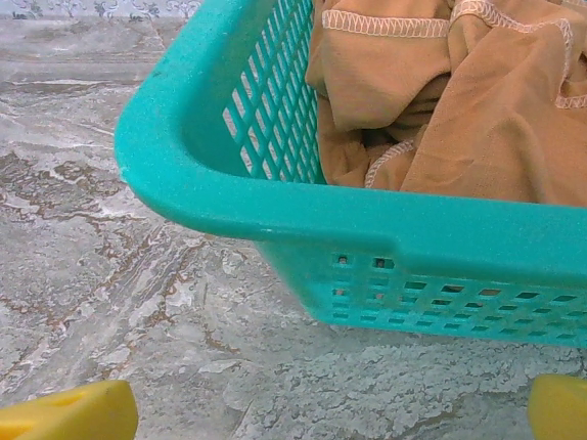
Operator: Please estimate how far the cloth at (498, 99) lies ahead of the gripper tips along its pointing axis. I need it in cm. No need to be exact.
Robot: 8
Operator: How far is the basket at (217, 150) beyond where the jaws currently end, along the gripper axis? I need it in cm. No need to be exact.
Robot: 4
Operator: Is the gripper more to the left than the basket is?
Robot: No.
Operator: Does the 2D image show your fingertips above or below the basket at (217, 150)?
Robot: Below.
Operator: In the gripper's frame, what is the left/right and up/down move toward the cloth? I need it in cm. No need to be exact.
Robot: right: 6, up: 6
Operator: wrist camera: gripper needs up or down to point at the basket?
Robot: up
